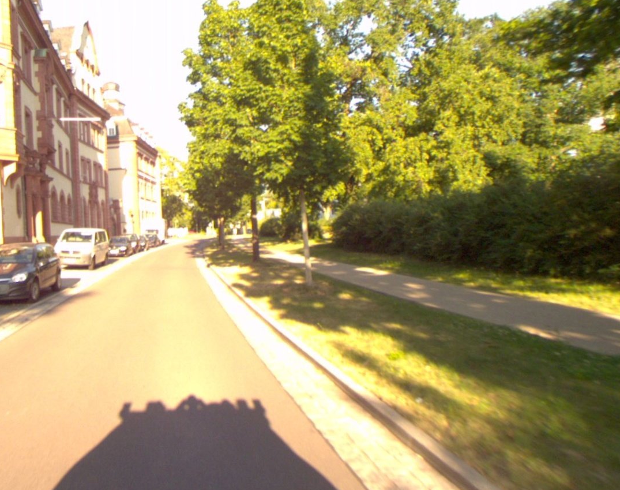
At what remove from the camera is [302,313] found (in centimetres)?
925

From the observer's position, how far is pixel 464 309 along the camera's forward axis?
29.7 ft

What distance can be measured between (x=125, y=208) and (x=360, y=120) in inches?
1969

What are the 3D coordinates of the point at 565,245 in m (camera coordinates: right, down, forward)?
(4.80, -0.01, 12.61)

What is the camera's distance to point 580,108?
61.5 metres

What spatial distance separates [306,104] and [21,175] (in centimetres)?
1904

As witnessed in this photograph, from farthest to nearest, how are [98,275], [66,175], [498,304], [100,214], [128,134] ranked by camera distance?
[128,134] > [100,214] > [66,175] > [98,275] > [498,304]

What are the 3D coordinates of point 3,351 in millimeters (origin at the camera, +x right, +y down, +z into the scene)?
(-4622, 1644, 7041)

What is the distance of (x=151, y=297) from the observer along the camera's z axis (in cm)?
1313

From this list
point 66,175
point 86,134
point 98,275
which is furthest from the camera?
point 86,134

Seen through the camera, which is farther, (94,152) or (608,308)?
(94,152)

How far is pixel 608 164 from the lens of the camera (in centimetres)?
1163

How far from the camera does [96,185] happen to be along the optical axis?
5097 cm

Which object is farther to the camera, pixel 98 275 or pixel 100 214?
pixel 100 214

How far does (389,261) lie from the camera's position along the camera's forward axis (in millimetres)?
18026

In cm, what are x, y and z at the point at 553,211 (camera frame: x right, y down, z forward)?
(487, -73, 1335)

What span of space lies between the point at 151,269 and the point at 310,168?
14.2m

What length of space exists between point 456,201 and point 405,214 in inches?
161

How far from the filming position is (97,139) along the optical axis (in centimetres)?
5290

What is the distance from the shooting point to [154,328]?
8.96 m

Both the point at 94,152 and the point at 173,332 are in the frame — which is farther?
the point at 94,152

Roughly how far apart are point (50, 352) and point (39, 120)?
28.8m

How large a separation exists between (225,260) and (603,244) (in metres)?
14.6
